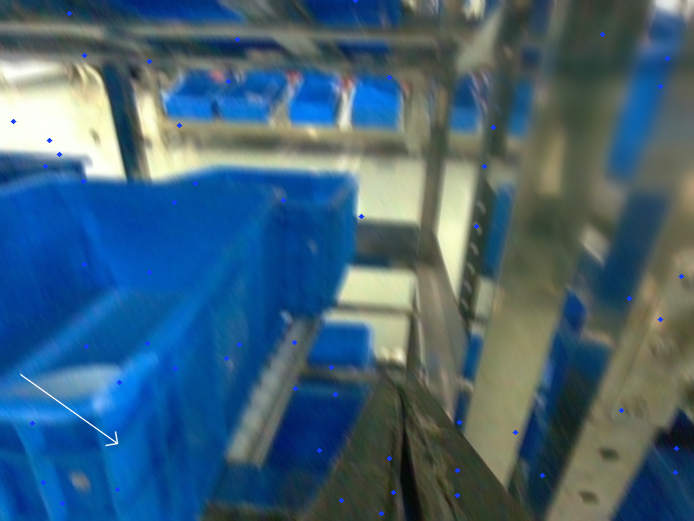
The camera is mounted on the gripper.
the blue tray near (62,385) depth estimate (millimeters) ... 465
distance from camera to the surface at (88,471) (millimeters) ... 230
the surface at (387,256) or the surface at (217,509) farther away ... surface at (387,256)
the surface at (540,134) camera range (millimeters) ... 207
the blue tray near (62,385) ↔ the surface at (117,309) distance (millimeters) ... 185
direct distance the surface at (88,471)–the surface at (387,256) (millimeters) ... 785
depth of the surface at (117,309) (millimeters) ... 638
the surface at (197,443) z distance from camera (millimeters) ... 339
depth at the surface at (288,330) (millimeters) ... 674
